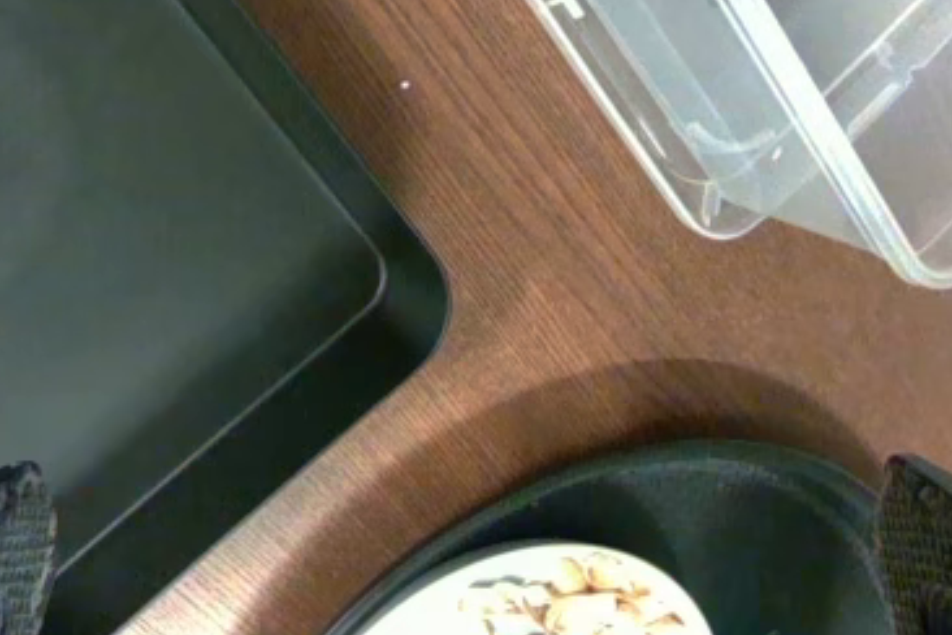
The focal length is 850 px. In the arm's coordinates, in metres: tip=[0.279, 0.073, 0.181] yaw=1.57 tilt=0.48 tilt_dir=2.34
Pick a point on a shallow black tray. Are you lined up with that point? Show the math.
Shallow black tray: pixel (27, 240)
Where the gripper would land: (259, 237)
Error right in the image ≈ -0.067 m
Error up in the image ≈ 0.002 m
Image right, in the arm's axes = (cos(yaw), sin(yaw)) = (cos(1.57), sin(1.57)) = (0.001, 1.000)
Image up, in the arm's axes = (-sin(yaw), cos(yaw)) = (-1.000, 0.001)
Move = error right × image right + error up × image up = -0.067 × (0.001, 1.000) + 0.002 × (-1.000, 0.001) = (-0.002, -0.067) m
New position = tip + move = (0.279, 0.073) + (-0.002, -0.067) = (0.277, 0.006) m
Distance to move = √((-0.002)² + (-0.067)²) = 0.067 m
Lined up (within 0.02 m)? 0.067 ≥ 0.02, so no
